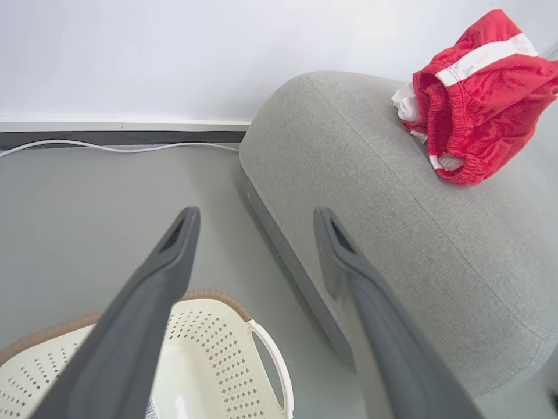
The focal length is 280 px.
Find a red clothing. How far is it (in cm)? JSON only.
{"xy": [479, 99], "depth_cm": 32.1}
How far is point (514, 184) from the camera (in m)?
0.402
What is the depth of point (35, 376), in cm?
24.2
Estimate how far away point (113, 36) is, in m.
0.398
